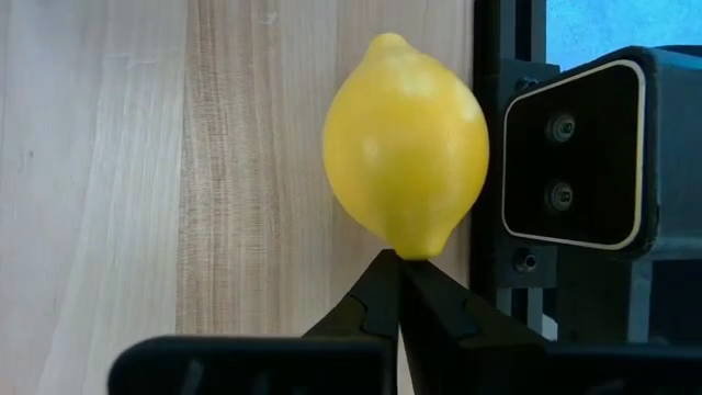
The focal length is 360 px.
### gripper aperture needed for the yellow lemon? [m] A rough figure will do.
0.05

